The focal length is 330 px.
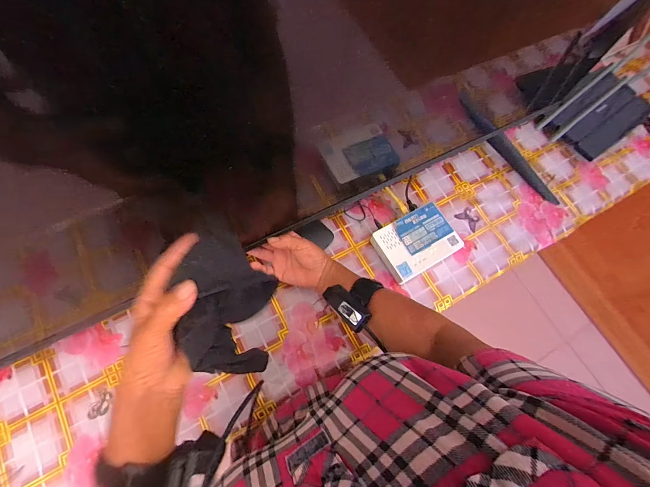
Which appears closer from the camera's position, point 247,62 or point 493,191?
point 247,62

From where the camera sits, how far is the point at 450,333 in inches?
16.11

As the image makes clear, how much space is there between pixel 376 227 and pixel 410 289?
0.442 feet

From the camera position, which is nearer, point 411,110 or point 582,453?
point 582,453

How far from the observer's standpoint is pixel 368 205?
668 millimetres

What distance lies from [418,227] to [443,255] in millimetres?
69

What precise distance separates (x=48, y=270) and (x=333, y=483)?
2.033 ft

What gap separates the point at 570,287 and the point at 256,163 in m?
1.676

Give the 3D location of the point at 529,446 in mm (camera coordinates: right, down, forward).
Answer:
(115, 114, 187)

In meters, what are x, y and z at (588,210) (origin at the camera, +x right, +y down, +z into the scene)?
(0.572, -0.072, 0.721)

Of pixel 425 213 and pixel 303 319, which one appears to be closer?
pixel 303 319

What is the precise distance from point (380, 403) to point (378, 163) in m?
0.508

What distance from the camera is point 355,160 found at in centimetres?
66.5

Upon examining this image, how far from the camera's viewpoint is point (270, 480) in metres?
0.263

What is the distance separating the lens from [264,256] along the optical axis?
0.559 metres

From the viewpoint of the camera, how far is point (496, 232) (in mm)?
662

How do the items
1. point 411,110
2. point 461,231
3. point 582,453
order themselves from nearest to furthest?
point 582,453 < point 461,231 < point 411,110

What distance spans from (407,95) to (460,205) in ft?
1.137

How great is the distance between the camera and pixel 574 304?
1.557 m

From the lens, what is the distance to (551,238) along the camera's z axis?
2.235ft

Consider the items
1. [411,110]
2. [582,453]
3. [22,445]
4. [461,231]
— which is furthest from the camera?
[411,110]

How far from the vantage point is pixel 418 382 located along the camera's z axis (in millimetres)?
272

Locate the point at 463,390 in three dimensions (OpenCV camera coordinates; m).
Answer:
(0.105, 0.111, 0.250)
